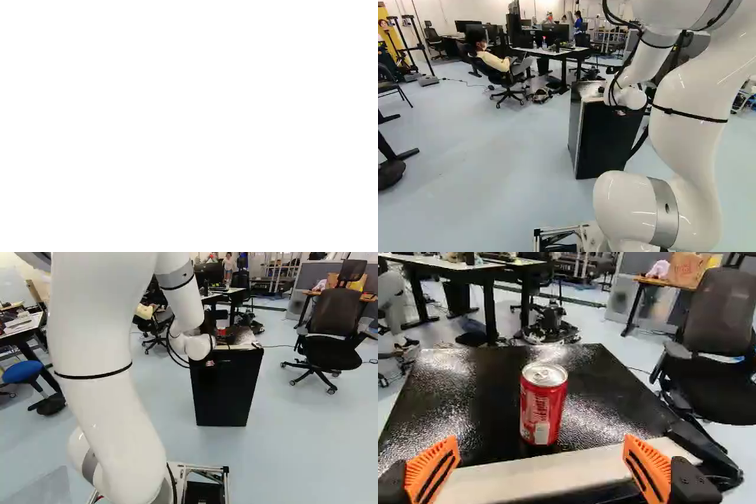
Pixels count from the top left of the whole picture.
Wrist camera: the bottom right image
Please tell me how long the red can at (544, 407) is. [cm] No need to be exact.
roughly 11cm

Measured side to side, is the red can at (544, 407) larger than 10cm? (Y/N)
N

The fridge at (454, 402) from the red can at (544, 407), distance in cm? No need to be exact.
roughly 18cm

What is the depth value of the red can at (544, 407) in cm? No need to be exact.
roughly 25cm

